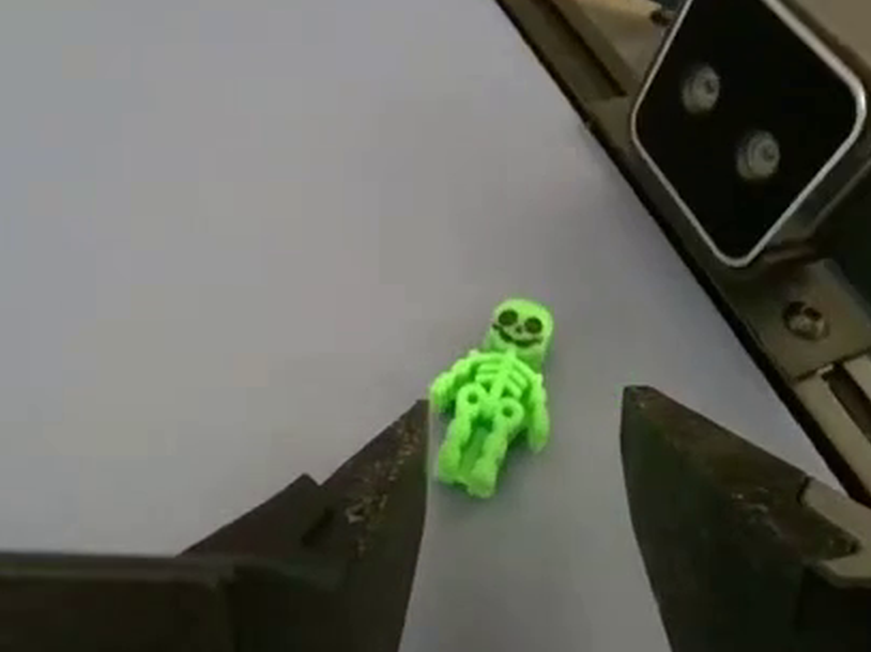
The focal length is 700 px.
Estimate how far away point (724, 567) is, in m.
0.072
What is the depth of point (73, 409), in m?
0.120
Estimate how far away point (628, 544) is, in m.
0.114
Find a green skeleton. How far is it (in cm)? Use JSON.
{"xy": [493, 396], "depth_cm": 11.6}
